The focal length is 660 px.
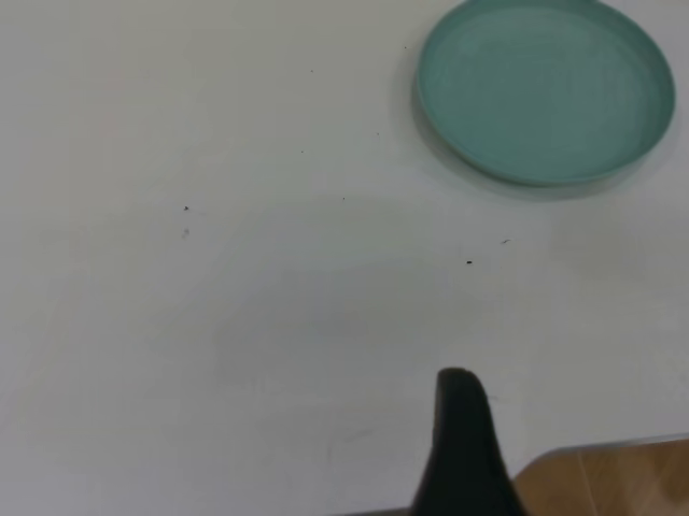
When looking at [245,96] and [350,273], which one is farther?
[245,96]

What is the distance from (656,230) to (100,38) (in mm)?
472

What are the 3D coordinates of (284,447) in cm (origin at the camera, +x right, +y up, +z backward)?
(-4.2, -11.3, -41.0)

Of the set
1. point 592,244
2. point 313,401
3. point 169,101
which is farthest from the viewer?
point 169,101

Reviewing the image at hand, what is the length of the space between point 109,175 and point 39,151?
0.062 m

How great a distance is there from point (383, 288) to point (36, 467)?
246 millimetres

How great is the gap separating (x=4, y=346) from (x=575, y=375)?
1.232ft

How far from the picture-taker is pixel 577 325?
0.445 m

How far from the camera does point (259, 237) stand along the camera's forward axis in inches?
18.84

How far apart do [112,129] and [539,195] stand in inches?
13.15

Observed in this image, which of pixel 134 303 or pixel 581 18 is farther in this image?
pixel 581 18

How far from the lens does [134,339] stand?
444 mm

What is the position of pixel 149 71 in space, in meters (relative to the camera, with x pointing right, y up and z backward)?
(-0.167, 0.161, -0.549)

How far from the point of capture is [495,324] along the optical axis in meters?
0.446

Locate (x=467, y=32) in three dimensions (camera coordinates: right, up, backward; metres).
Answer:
(0.098, 0.197, -0.560)

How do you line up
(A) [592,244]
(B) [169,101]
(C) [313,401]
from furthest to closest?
(B) [169,101] > (A) [592,244] > (C) [313,401]

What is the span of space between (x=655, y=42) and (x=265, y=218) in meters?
0.342

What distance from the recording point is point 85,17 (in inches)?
22.68

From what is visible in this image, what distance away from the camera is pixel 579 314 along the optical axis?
1.471 ft

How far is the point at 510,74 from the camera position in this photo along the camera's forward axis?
0.542 metres

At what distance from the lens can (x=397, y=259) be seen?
46.9 centimetres

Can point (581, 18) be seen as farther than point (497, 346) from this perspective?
Yes

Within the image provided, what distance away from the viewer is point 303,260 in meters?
0.469
